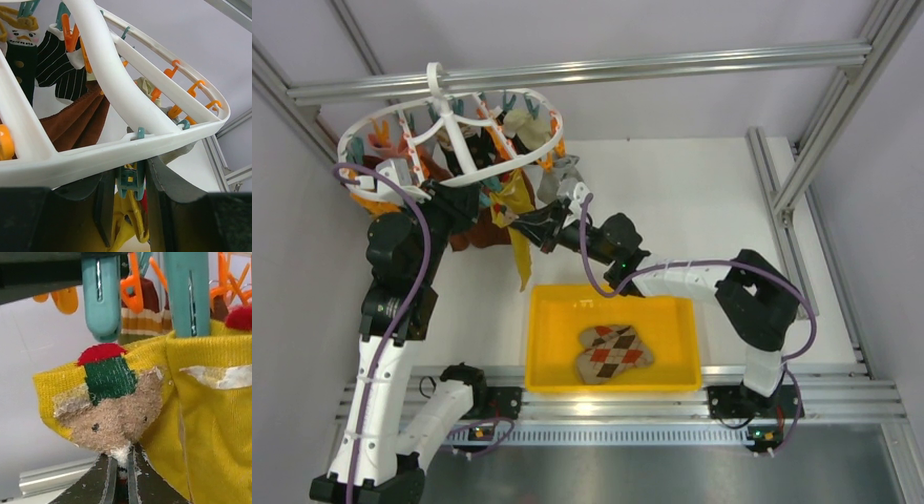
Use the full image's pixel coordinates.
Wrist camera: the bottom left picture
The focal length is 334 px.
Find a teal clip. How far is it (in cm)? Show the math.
Position in the image: (101, 306)
Opposite edges: (83, 300), (119, 298)
Size in the image = sqrt((119 - 83)^2 + (300 - 298)^2) = 36 px
True size: about 1.5 cm
Distance from the camera = focal length * true size / size in the image = 334 * 1.5 / 36 = 13.9 cm
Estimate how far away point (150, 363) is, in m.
0.138
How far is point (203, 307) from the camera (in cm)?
13.6
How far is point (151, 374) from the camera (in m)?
0.136
